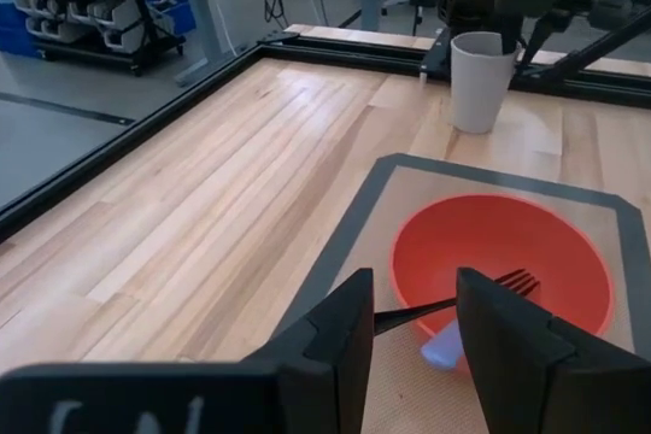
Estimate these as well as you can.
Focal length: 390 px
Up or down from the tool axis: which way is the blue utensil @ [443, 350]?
down
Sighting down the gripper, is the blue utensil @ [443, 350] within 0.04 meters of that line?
no
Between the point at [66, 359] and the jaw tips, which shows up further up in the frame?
the jaw tips
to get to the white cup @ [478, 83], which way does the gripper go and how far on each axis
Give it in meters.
0.104 to the right, 0.051 up and 0.401 forward
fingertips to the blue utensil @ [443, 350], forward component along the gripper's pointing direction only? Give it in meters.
0.068
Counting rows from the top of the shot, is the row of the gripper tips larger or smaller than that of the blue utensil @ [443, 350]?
smaller
